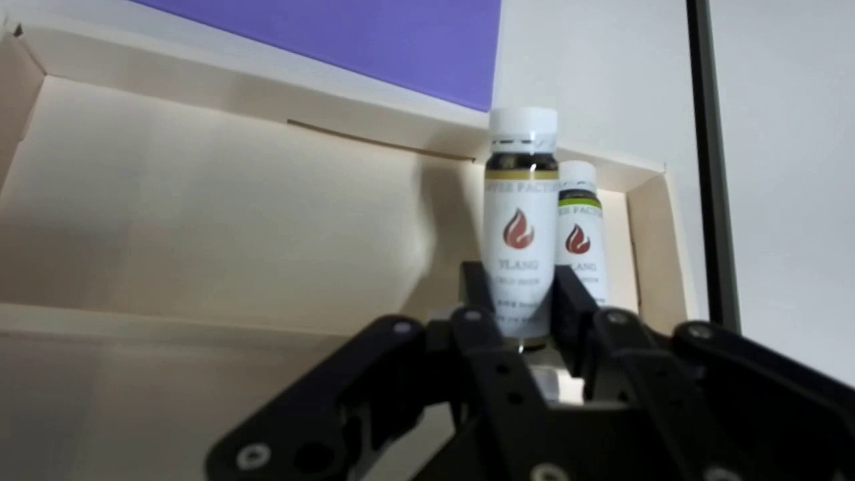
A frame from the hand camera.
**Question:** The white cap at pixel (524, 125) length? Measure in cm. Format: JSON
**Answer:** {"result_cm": 2.1}

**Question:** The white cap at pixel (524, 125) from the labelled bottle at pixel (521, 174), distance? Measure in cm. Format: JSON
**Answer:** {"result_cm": 1.5}

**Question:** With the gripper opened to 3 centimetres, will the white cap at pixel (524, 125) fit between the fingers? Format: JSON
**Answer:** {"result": true}

